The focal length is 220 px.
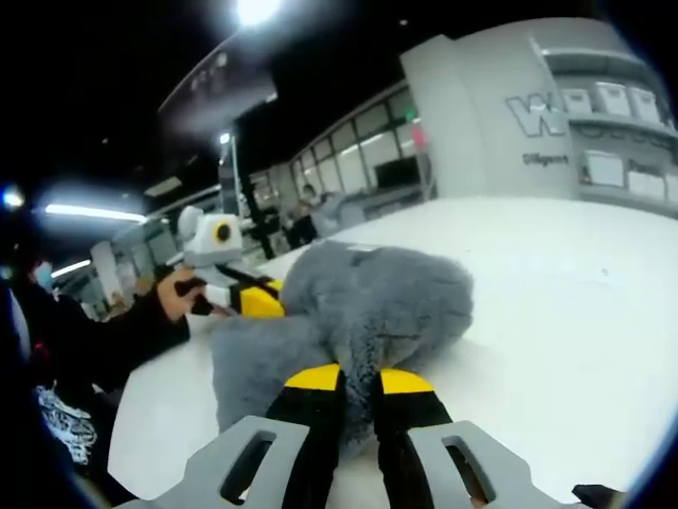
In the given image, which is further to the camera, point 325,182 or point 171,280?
point 325,182

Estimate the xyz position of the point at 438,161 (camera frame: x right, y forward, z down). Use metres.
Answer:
(0.972, 2.310, -1.202)

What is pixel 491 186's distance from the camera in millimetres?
2009

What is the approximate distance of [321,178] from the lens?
5.23m

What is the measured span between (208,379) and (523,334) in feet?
1.03

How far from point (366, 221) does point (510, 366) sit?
216.0cm

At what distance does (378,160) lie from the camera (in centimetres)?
382.7

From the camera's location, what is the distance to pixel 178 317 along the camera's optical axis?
0.26 meters

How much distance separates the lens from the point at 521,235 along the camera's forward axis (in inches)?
13.23

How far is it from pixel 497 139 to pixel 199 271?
2.61 metres

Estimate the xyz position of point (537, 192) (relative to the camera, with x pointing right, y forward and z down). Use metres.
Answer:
(1.869, 1.646, -0.737)

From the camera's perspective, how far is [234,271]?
0.850 ft

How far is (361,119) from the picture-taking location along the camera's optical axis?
11.918ft

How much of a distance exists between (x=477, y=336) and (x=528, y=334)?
48 millimetres

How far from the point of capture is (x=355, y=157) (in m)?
4.20

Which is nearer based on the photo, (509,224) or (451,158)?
(509,224)

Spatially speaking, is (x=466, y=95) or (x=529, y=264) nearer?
(x=529, y=264)
